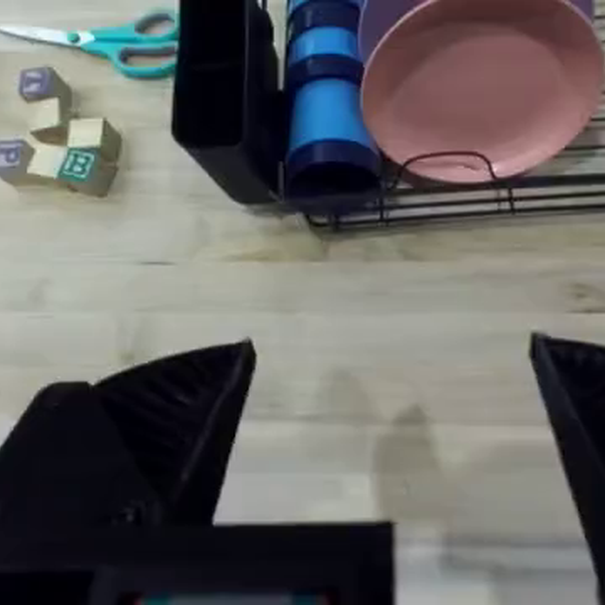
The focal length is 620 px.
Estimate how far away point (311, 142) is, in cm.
45.6
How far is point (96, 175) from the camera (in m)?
0.544
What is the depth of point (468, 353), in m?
0.496
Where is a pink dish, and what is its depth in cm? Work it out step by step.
Position in the image: (483, 84)
Edges: (362, 91), (602, 91)
Size in the image = 602 - 362 = 240 px
Physical size ≈ 17.5 cm
Distance from the camera = focal length * physical size / size in the image = 620 * 17.5 / 240 = 45.2 cm
